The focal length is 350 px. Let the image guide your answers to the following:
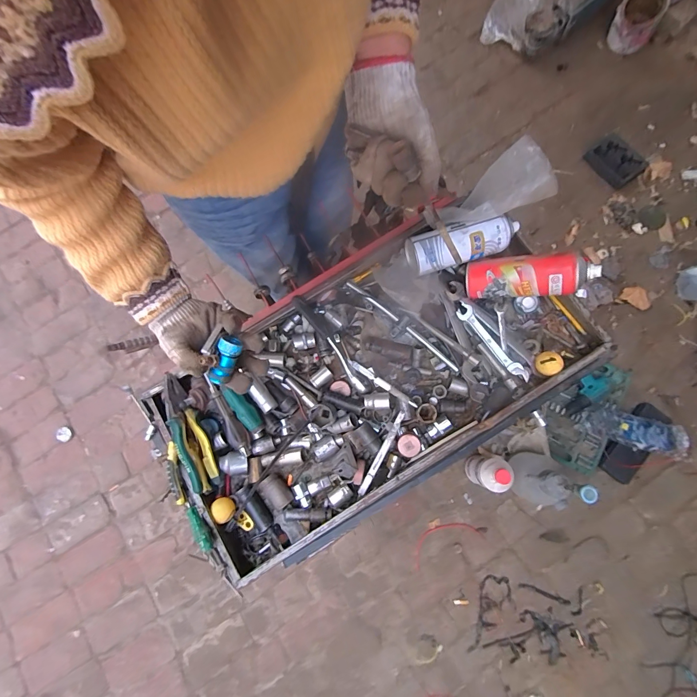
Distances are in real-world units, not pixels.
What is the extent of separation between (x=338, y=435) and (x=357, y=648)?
3.042ft

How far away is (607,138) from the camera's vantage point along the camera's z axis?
1.344 meters

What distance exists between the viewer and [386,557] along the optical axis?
45.59 inches

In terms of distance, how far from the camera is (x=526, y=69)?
141.0cm

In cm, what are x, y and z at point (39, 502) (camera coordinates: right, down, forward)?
(-106.5, 53.1, 121.9)

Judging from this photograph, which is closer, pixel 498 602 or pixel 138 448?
pixel 498 602

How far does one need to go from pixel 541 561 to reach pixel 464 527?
263mm

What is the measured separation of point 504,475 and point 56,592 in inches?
56.62

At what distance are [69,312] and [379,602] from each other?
157.7 centimetres

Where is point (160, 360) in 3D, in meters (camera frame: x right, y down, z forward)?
(-0.722, 0.047, 1.356)

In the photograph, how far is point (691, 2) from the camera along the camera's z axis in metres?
1.313

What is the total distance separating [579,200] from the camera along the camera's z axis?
1363 millimetres

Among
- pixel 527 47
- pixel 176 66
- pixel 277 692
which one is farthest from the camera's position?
pixel 527 47

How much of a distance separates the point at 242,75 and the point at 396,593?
133.4cm

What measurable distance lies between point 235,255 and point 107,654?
1293mm

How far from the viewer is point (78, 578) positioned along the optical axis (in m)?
1.138

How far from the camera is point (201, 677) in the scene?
3.513 feet

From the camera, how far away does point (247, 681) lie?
3.504 feet

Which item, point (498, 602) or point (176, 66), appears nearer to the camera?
point (176, 66)

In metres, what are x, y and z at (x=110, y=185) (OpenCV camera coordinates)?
(-0.264, -0.181, 0.393)

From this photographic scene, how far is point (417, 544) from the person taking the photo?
116.2 cm

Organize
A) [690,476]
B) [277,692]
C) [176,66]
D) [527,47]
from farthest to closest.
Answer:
[527,47], [690,476], [277,692], [176,66]

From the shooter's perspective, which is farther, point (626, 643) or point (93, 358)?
point (93, 358)
